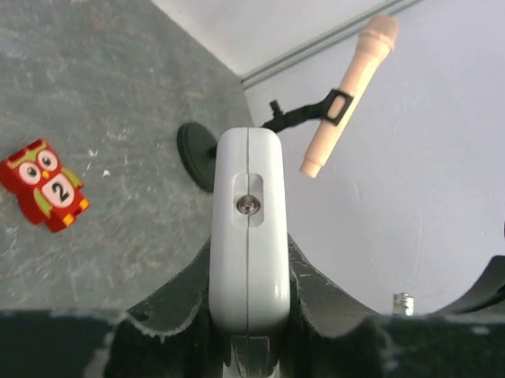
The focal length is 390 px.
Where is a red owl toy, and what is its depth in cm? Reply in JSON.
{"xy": [43, 183], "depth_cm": 30.9}
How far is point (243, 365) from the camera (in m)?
0.099
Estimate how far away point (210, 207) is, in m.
0.582
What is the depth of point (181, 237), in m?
0.487
